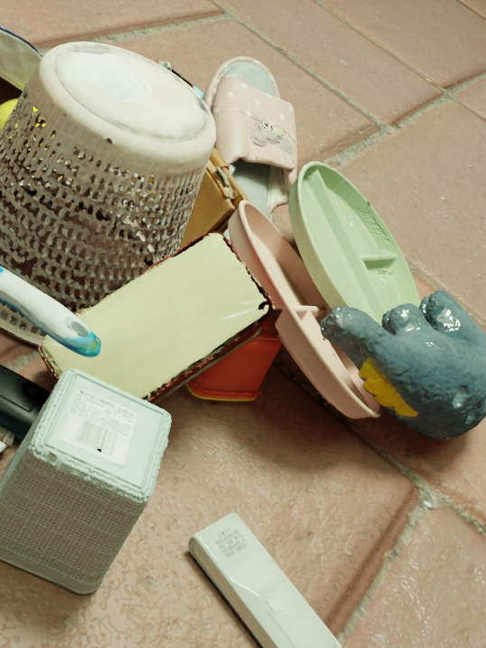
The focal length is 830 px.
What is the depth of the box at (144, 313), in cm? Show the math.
Opposite edges: (56, 378), (241, 262)
True span ≈ 16.5 cm
Apparent span = √((241 - 56)² + (378 - 262)²) = 218 px
Depth = focal length · true span / apparent span = 830 · 16.5 / 218 = 62.8 cm
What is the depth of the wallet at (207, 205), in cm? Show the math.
Opposite edges: (215, 148), (180, 250)
True span ≈ 10.9 cm
Apparent span = √((215 - 180)² + (250 - 148)²) = 108 px
Depth = focal length · true span / apparent span = 830 · 10.9 / 108 = 83.8 cm
